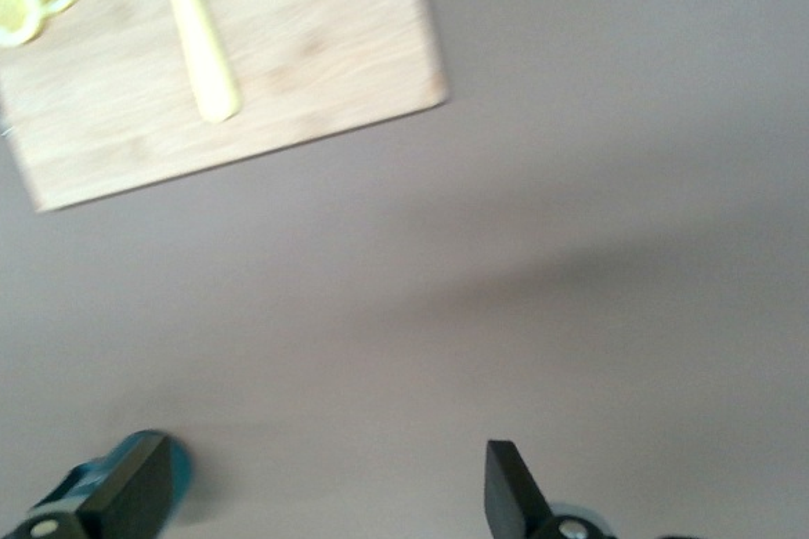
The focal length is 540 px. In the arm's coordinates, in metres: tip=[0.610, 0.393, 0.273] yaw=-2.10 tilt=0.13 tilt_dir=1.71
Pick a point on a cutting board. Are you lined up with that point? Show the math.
Cutting board: pixel (318, 11)
Where the gripper would land: (387, 264)
Offset right in the image ≈ -0.048 m
Offset up in the image ≈ 0.189 m
Image right, in the arm's axes = (cos(yaw), sin(yaw)) = (cos(-2.10), sin(-2.10)) = (-0.505, -0.863)
Image up, in the arm's axes = (-sin(yaw), cos(yaw)) = (0.863, -0.505)
Move = offset right * image right + offset up * image up = -0.048 * (-0.505, -0.863) + 0.189 * (0.863, -0.505) = (0.187, -0.054) m
New position = tip + move = (0.610, 0.393) + (0.187, -0.054) = (0.797, 0.339) m
Distance to move = sqrt(0.187^2 + (-0.054)^2) = 0.195 m
Lined up (within 0.02 m)? 0.195 >= 0.02, so no
